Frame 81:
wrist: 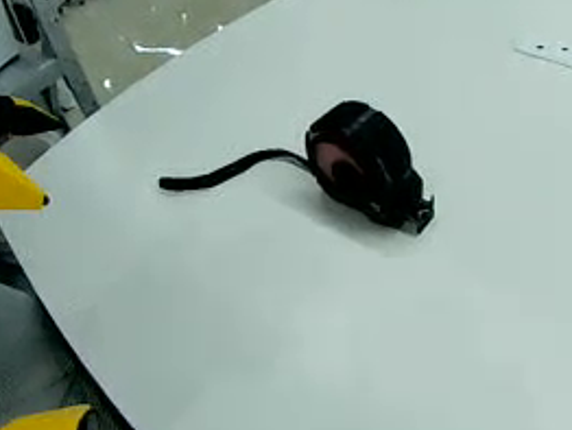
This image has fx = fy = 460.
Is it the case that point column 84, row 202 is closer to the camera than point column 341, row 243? No
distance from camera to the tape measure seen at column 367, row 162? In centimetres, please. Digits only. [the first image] 32.3
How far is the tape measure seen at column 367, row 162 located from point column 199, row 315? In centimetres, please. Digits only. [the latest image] 17.2
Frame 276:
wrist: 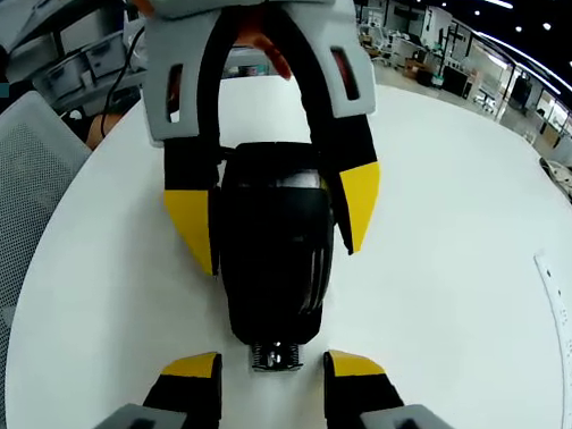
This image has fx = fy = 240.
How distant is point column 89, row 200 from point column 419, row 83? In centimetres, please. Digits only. 454.7
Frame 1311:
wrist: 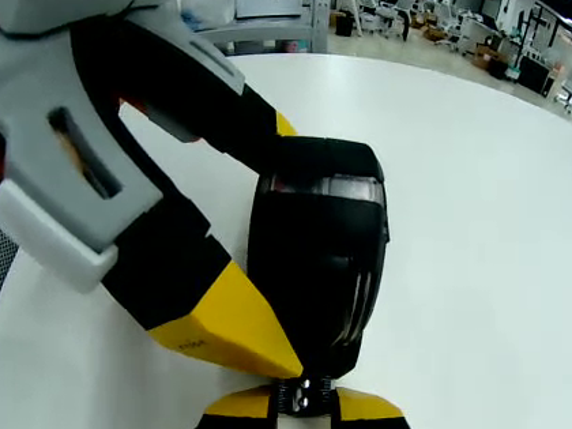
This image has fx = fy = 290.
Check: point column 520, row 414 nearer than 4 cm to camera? No
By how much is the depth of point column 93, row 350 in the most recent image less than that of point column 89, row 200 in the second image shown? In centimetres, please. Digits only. 6.9
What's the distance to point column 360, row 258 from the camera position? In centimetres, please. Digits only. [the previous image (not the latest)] 16.1
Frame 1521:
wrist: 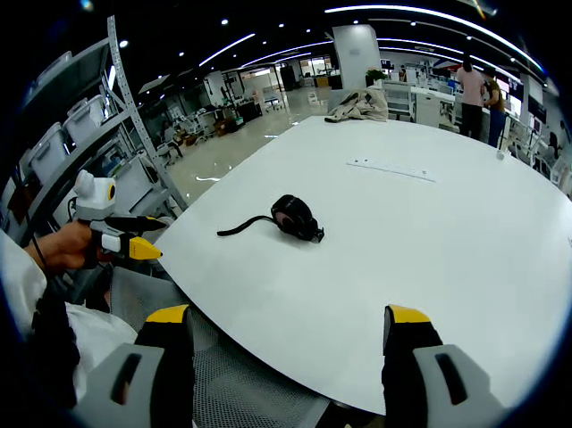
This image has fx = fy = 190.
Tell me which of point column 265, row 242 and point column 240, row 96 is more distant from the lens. point column 240, row 96
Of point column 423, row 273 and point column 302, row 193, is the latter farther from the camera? Yes
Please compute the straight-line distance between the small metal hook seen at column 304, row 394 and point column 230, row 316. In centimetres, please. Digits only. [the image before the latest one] 6.2
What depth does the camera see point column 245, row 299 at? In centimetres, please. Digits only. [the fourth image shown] 32.8
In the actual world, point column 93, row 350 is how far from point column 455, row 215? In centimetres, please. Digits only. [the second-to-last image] 26.3
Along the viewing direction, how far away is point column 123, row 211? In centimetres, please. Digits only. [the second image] 18.5
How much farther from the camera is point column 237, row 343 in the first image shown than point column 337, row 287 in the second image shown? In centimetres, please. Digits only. 17.8
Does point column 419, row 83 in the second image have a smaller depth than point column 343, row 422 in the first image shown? No
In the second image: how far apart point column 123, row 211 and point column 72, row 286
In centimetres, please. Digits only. 8.4
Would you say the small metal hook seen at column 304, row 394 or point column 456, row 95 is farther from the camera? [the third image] point column 456, row 95
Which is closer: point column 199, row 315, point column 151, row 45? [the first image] point column 199, row 315
